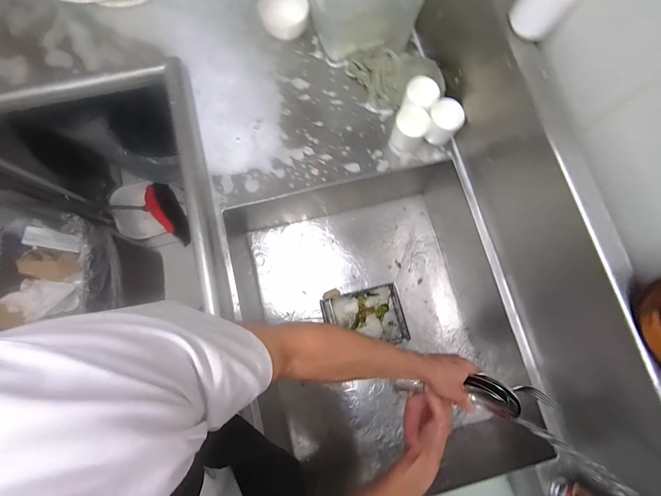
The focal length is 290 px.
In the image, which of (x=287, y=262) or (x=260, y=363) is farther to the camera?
(x=287, y=262)

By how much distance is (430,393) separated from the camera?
0.487 m

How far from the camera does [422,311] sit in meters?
0.778

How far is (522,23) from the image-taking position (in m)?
0.435

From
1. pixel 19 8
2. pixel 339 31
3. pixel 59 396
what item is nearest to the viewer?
pixel 59 396

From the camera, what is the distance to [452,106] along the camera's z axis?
1.927 ft

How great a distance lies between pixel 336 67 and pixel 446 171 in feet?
1.201

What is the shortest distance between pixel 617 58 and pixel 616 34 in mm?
31

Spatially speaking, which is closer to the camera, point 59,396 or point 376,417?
point 59,396

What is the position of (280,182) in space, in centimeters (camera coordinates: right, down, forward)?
(-10.5, -14.0, 62.3)

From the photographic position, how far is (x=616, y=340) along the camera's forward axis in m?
0.420

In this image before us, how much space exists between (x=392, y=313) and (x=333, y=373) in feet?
1.499

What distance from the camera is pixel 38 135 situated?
3.414ft

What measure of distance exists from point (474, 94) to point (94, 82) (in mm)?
755

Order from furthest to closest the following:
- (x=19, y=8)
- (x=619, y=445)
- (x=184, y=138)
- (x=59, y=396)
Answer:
(x=19, y=8) > (x=184, y=138) > (x=619, y=445) > (x=59, y=396)

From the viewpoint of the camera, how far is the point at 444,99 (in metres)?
0.594

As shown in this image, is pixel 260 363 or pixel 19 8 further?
pixel 19 8

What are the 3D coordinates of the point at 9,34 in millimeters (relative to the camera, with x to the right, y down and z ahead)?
(-762, -507, 699)

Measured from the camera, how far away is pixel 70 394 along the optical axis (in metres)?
0.135

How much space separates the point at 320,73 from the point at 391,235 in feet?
1.435

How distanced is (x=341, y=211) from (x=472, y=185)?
1.110 feet

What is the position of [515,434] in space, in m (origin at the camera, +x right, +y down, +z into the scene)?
(0.403, 0.405, 0.638)

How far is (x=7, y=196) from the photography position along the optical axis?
3.080ft
